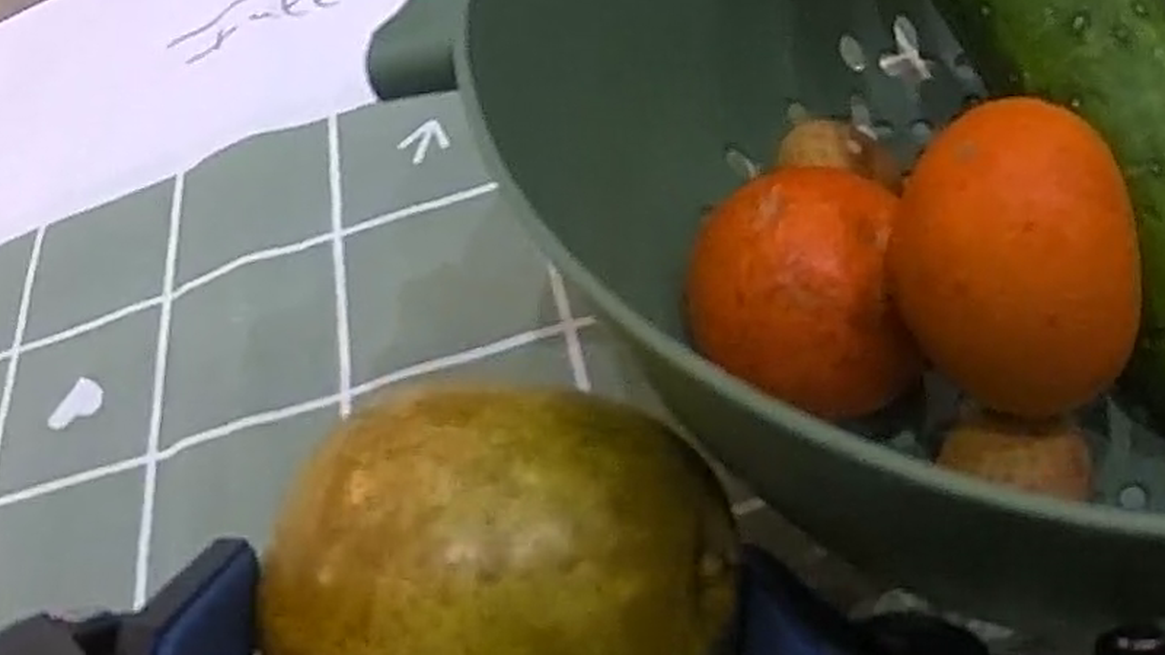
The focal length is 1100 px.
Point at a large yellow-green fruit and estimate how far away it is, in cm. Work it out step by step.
Position in the image: (492, 596)
Edge pixels: (262, 567), (729, 629)
Size in pixels = √((729 - 262)² + (629 - 567)²) = 471 px
Actual size ≈ 5.4 cm
Depth = focal length · actual size / size in pixels = 1100 · 5.4 / 471 = 12.6 cm
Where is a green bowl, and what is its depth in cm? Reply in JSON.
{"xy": [594, 57], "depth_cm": 18.7}
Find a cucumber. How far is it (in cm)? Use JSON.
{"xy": [1046, 13], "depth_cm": 15.8}
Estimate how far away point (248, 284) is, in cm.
26.0
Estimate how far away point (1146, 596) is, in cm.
9.0
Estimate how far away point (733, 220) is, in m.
0.177
